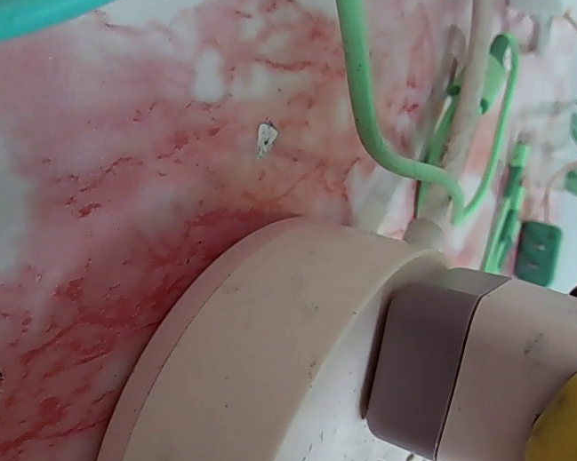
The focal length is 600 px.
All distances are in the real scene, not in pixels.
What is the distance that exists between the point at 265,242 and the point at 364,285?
20mm

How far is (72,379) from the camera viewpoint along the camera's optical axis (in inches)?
3.10

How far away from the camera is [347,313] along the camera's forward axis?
0.274 ft

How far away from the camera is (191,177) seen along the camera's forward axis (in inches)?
3.67

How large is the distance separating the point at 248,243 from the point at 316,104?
38 millimetres

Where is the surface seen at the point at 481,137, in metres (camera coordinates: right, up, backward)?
(0.082, 0.040, -0.240)

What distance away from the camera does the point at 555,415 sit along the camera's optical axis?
0.072 meters

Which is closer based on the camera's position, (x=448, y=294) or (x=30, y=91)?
(x=30, y=91)

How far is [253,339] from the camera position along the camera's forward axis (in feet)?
0.272

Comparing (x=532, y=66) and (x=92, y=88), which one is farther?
(x=532, y=66)

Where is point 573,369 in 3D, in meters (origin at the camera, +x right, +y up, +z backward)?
(0.041, -0.018, -0.076)

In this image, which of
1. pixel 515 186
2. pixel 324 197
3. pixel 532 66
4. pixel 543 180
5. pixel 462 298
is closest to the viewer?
pixel 462 298

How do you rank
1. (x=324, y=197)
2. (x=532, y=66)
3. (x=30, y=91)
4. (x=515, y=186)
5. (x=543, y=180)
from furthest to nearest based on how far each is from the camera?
(x=543, y=180) → (x=532, y=66) → (x=515, y=186) → (x=324, y=197) → (x=30, y=91)

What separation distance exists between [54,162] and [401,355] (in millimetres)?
57

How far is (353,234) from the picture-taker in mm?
101

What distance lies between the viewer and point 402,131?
0.162 m

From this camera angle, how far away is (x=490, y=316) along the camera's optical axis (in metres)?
0.083

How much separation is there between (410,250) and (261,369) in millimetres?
33

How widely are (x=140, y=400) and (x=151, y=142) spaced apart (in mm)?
38

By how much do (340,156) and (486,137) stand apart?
0.445 feet

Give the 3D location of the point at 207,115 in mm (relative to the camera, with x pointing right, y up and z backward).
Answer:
(-12, 18, -94)

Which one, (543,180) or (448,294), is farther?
(543,180)

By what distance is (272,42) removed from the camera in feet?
0.345
